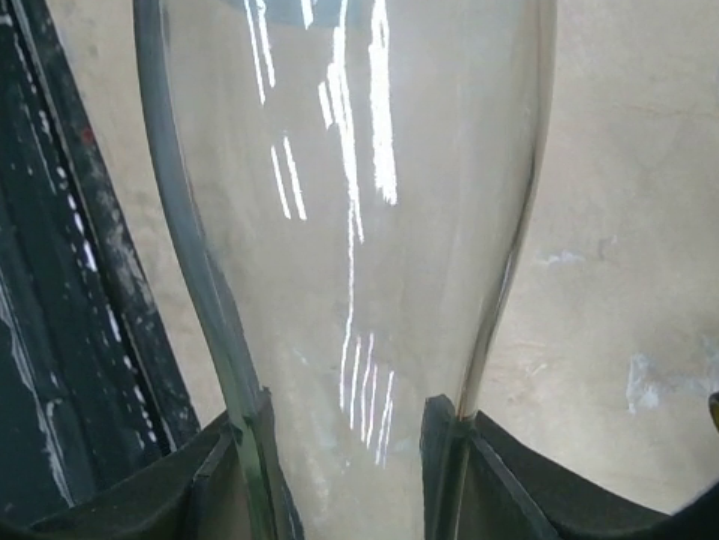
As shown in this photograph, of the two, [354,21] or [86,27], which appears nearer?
[354,21]

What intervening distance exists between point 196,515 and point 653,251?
341mm

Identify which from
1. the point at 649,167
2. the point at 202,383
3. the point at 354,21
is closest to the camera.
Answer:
the point at 354,21

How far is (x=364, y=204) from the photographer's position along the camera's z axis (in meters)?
0.169

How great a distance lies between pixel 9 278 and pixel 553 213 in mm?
333

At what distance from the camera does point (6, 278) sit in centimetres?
40.5

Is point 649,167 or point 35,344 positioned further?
point 35,344

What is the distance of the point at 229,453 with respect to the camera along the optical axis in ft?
0.334

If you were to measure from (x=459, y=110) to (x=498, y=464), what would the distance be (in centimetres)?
10.3

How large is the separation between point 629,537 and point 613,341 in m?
0.342

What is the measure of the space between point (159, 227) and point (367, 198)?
0.264 meters

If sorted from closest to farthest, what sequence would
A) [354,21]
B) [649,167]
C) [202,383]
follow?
[354,21] → [649,167] → [202,383]

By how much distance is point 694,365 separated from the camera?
35.6cm

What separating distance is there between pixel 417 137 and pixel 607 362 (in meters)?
0.245

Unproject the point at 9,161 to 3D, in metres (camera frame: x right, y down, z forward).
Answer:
(-0.222, -0.069, 0.410)

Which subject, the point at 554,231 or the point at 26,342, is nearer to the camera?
the point at 554,231

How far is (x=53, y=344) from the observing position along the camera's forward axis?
0.401 m

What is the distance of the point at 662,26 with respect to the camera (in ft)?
1.202

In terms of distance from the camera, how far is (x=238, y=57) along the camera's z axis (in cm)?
16.4

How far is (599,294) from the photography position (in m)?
0.365

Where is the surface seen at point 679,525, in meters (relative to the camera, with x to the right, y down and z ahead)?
(0.020, 0.016, 0.041)

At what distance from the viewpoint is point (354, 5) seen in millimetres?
161

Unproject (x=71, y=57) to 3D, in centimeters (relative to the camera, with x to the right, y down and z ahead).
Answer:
(-18.6, -13.7, 41.3)
